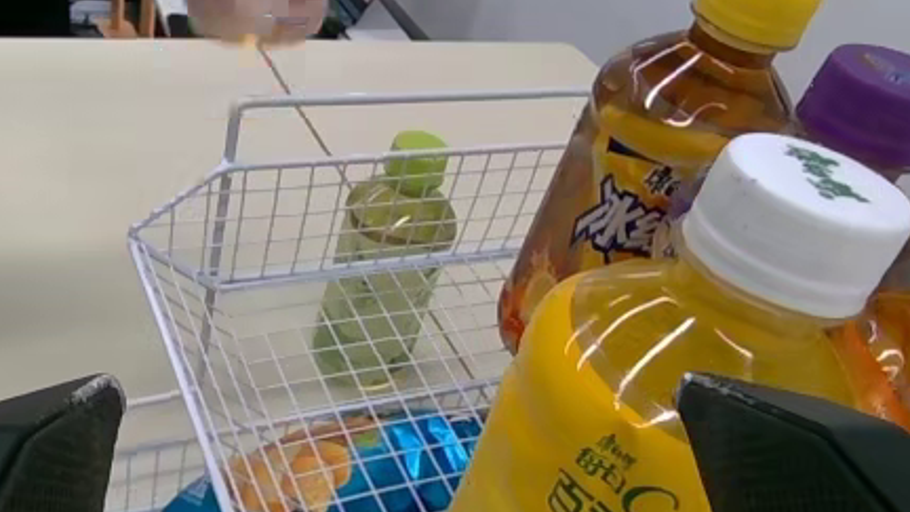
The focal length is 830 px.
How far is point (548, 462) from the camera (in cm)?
16.1
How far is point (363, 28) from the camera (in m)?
1.22
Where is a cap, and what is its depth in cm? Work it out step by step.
Pixel: (795, 224)
Edges: (707, 178), (884, 271)
Apparent size = √((884 - 707)² + (271 - 178)²) = 200 px
Actual size ≈ 3.1 cm
Distance = focal length · actual size / apparent size = 830 · 3.1 / 200 = 12.9 cm
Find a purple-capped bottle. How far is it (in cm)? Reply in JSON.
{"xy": [879, 104], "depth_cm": 19.3}
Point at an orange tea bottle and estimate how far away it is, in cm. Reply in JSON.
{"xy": [673, 97], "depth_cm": 25.6}
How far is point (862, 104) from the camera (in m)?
0.20
